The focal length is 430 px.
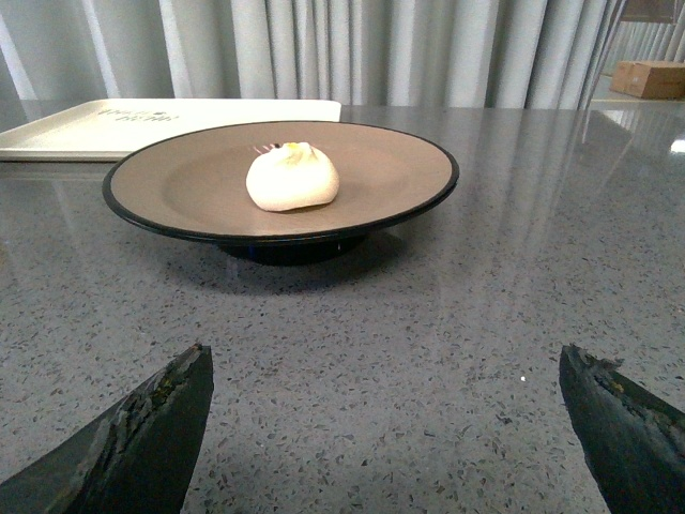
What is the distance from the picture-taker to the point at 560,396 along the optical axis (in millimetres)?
175

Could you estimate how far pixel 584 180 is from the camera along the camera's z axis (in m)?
0.399

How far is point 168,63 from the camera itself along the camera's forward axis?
0.727m

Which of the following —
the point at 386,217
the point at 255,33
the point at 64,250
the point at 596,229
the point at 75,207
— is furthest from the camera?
the point at 255,33

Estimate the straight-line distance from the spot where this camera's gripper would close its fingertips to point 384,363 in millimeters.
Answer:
94

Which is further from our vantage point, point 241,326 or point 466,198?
point 466,198

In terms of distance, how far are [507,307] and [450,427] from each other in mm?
89

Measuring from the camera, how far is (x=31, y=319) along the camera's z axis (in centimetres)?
22.0

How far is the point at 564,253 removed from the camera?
0.280 m

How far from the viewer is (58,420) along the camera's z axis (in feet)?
0.544

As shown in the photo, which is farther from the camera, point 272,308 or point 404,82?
point 404,82

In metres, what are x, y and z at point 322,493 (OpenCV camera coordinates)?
(-0.007, 0.077, 0.141)

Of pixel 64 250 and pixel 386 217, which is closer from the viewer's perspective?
pixel 386 217

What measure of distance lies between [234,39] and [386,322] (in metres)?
0.641

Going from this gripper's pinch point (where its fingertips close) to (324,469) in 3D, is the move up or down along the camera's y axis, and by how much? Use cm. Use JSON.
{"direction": "down", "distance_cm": 5.0}

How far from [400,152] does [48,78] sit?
28.33 inches

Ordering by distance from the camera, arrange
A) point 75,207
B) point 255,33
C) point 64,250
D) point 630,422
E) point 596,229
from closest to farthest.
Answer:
1. point 630,422
2. point 64,250
3. point 596,229
4. point 75,207
5. point 255,33

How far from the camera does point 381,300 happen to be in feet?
0.768

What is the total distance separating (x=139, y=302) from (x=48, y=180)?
0.857 feet

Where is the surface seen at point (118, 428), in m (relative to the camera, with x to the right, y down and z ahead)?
(-0.037, 0.028, 0.070)

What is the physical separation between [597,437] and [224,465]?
11.9 cm

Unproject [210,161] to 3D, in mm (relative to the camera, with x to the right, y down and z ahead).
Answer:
(-101, -77, 325)

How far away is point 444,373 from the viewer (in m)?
0.186

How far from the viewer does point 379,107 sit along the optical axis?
69.4 cm

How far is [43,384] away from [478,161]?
0.413 metres

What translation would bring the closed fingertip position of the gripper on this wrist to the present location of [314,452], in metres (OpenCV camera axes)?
(-0.018, 0.046, 0.053)

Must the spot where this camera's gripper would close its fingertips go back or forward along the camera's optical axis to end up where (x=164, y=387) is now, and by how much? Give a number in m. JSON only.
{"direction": "back", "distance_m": 0.020}
